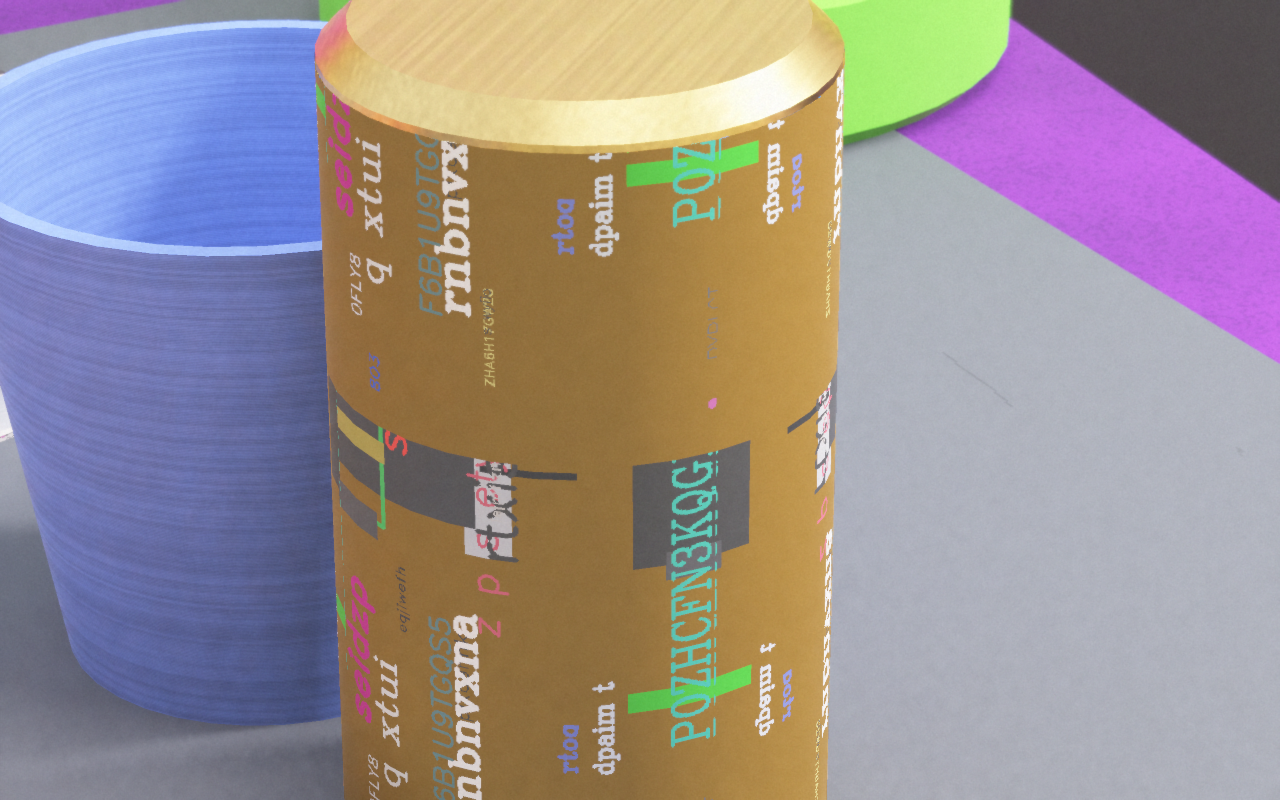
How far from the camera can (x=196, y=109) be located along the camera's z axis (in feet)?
1.950

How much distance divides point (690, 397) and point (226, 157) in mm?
149

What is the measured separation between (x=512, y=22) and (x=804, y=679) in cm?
9.5

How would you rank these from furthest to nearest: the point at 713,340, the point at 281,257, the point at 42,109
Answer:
the point at 42,109, the point at 281,257, the point at 713,340

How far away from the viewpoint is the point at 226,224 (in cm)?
60.0

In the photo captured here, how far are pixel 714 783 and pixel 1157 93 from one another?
0.847 meters

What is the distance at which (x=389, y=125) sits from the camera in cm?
46.1

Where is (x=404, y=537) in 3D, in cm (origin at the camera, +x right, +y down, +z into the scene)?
(-3.0, 1.7, 48.6)

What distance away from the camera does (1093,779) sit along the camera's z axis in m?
0.550

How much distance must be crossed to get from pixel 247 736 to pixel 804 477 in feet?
0.367

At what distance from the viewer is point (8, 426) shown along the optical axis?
0.647 metres

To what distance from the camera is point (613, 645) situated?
0.483m

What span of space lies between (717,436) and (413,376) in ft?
0.124

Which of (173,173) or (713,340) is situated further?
(173,173)

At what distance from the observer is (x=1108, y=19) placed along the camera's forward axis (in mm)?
1336

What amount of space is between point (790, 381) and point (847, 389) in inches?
7.21

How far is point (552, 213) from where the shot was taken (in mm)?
457

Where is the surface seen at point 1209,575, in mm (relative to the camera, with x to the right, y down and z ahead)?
(89, 27, 604)

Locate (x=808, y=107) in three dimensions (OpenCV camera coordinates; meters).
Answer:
(0.020, -0.035, 0.467)

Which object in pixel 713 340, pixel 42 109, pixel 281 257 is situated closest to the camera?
pixel 713 340

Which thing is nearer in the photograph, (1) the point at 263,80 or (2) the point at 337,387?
(2) the point at 337,387

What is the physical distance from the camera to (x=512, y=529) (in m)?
0.477

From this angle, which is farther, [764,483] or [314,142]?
[314,142]
